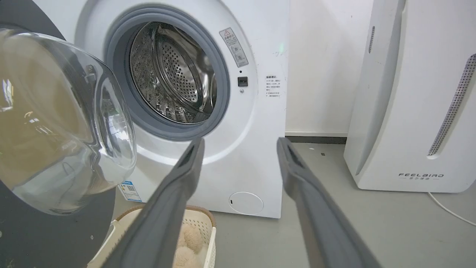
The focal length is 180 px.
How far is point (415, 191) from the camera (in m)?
0.645
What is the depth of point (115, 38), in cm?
42.3
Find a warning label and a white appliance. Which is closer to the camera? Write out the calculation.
Warning label: pixel (227, 34), depth ≈ 37.3 cm
White appliance: pixel (410, 153), depth ≈ 56.2 cm
Compare the depths: 37.3 < 56.2
Answer: warning label
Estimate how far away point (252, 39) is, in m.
0.352
